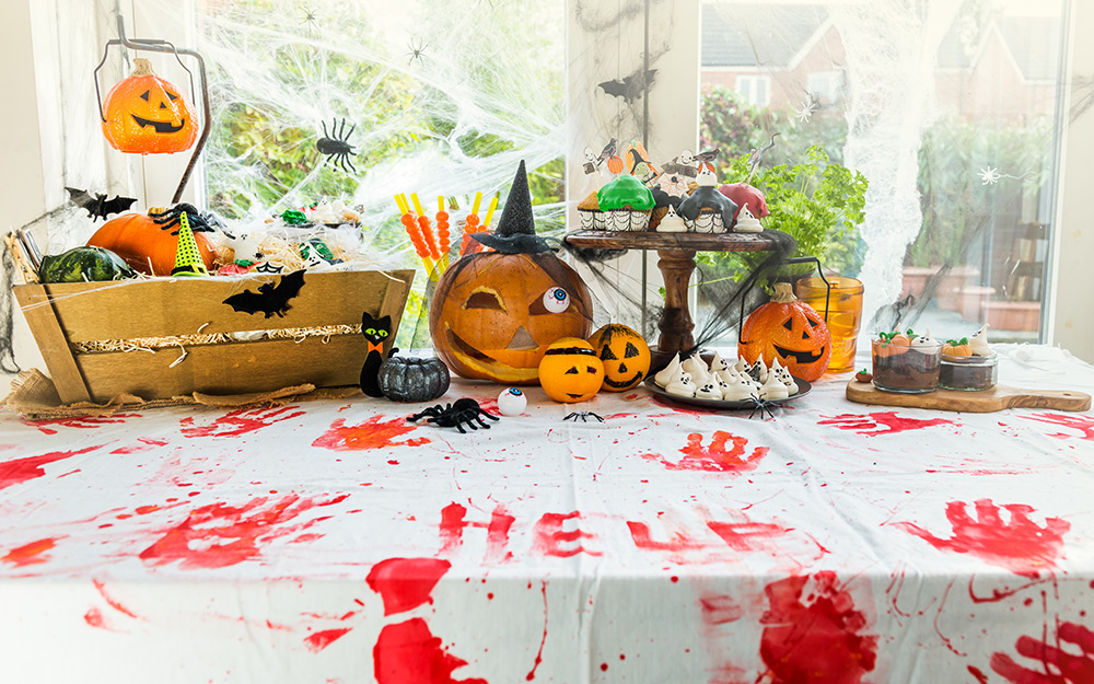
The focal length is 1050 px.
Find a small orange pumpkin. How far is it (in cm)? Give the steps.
Location: (146, 243)
Edge pixels: (95, 232), (212, 258)
Size in pixels = sqrt((212 - 95)^2 + (258 - 232)^2) = 120 px
True size: about 17.2 cm
Depth = focal length * true size / size in pixels = 1050 * 17.2 / 120 = 150.5 cm
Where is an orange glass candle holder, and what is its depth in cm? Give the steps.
Location: (836, 314)
Edge pixels: (828, 277), (851, 370)
Size in pixels = sqrt((851 - 828)^2 + (370 - 277)^2) = 96 px
True size: about 15.4 cm
Depth = focal length * true size / size in pixels = 1050 * 15.4 / 96 = 168.4 cm
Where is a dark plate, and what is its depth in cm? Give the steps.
Location: (724, 404)
Edge pixels: (650, 391), (807, 393)
Size in pixels = sqrt((807 - 650)^2 + (393 - 391)^2) = 157 px
True size: about 22.7 cm
Depth = focal length * true size / size in pixels = 1050 * 22.7 / 157 = 151.8 cm
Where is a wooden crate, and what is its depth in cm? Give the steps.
Location: (204, 316)
Edge pixels: (36, 339), (397, 323)
Size in pixels = sqrt((397 - 36)^2 + (339 - 323)^2) = 361 px
True size: about 50.0 cm
Depth = focal length * true size / size in pixels = 1050 * 50.0 / 361 = 145.4 cm
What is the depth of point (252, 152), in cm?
199.4
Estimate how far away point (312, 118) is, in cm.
197.5
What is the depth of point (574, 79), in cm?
194.0
